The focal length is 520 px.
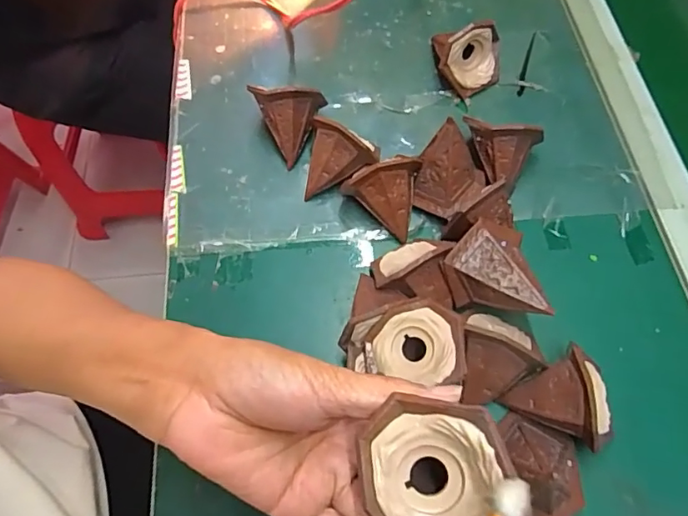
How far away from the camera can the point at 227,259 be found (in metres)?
0.418

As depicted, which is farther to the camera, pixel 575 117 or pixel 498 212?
pixel 575 117

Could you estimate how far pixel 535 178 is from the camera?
440mm

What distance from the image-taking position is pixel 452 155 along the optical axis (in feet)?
1.299

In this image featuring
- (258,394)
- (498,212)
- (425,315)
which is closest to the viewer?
(258,394)

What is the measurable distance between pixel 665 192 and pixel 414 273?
0.243 meters

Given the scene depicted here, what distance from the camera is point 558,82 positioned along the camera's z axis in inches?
19.27

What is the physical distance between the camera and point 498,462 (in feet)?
0.660

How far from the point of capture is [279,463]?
0.810 feet

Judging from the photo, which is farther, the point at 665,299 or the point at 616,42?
the point at 616,42

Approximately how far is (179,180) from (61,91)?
382 millimetres

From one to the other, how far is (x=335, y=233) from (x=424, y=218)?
0.074 meters

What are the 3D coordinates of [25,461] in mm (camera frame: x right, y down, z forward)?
(-239, 152, 403)

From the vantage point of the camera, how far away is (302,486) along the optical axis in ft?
0.811

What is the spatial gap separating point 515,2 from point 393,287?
0.364m

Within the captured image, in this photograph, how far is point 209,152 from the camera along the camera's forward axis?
0.456m

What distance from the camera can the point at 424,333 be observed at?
329 mm

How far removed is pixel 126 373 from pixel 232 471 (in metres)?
0.077

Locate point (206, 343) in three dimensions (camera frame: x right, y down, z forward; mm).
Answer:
(-66, 41, 253)

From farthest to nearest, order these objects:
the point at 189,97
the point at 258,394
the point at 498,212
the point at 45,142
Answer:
the point at 45,142
the point at 189,97
the point at 498,212
the point at 258,394

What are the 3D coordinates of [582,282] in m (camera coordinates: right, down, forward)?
(0.187, 0.018, 0.404)

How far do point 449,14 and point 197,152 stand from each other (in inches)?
11.54

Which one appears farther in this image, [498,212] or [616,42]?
[616,42]
